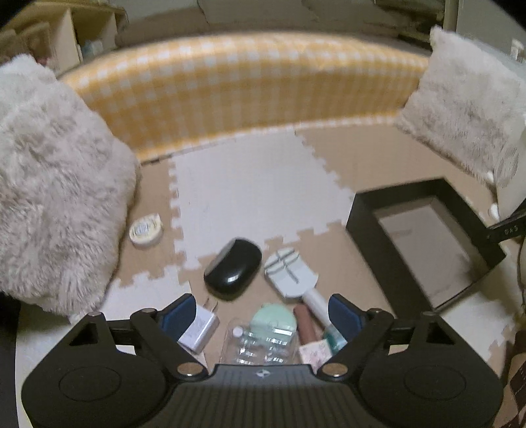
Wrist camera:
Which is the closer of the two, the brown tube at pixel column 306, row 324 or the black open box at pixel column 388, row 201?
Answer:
The brown tube is closer.
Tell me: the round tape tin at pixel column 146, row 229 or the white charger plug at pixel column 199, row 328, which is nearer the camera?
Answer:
Looks like the white charger plug.
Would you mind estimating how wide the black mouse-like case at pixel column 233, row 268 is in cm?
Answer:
I'd put it at 5.2cm.
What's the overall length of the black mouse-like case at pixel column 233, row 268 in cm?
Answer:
I'd guess 8.0cm.
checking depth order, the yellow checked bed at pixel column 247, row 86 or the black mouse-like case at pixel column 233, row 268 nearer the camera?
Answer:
The black mouse-like case is in front.
